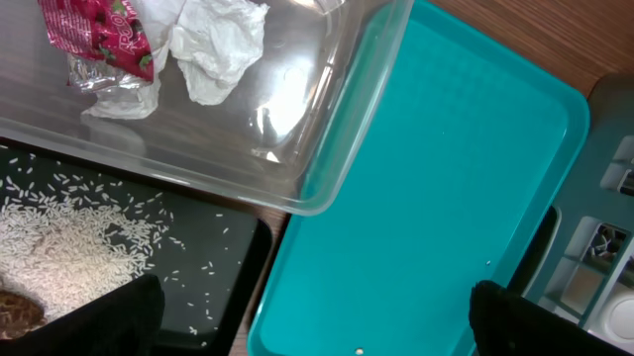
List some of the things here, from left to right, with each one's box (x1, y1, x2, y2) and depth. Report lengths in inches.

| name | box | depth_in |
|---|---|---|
| clear plastic container | [0, 0, 414, 215] | 11.9 |
| white rice pile | [0, 197, 158, 321] | 10.9 |
| black tray | [0, 138, 272, 355] | 12.7 |
| red foil wrapper | [39, 0, 154, 82] | 8.2 |
| crumpled white tissue | [83, 0, 185, 120] | 9.2 |
| crumpled white tissue | [169, 0, 269, 105] | 9.7 |
| teal plastic tray | [249, 1, 589, 356] | 14.1 |
| gray plastic basket | [525, 75, 634, 353] | 13.6 |

